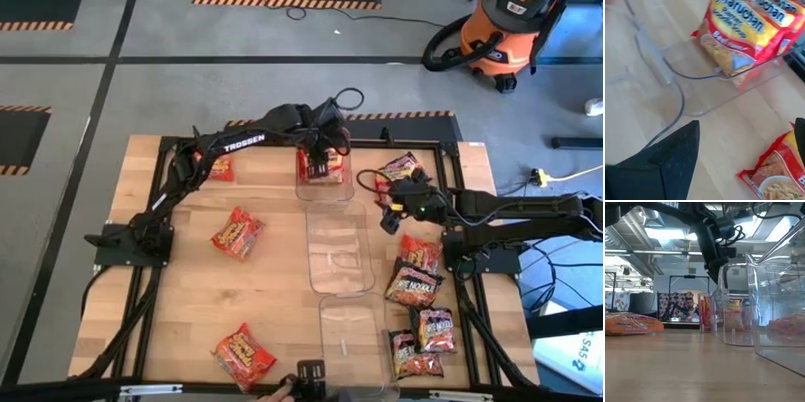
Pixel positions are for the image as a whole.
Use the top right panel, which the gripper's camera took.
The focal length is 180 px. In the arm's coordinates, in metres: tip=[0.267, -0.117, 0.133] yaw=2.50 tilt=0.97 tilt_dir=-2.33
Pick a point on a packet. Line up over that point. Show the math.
Packet: pixel (784, 172)
Spot straight below the gripper: (716, 179)
Offset right in the image ≈ 0.073 m
Offset up in the image ≈ 0.003 m
Image right, in the arm's axes = (cos(yaw), sin(yaw)) = (cos(2.50), sin(2.50)) = (-0.801, 0.598)
Image up, in the arm's axes = (-sin(yaw), cos(yaw)) = (-0.598, -0.801)
Move = offset right * image right + offset up * image up = 0.073 * (-0.801, 0.598) + 0.003 * (-0.598, -0.801) = (-0.060, 0.041) m
Target = tip + move = (0.267, -0.117) + (-0.060, 0.041) = (0.207, -0.076) m
Distance to move = sqrt((-0.060)^2 + 0.041^2) = 0.073 m
Lined up already (within 0.02 m)? 0.073 >= 0.02, so no
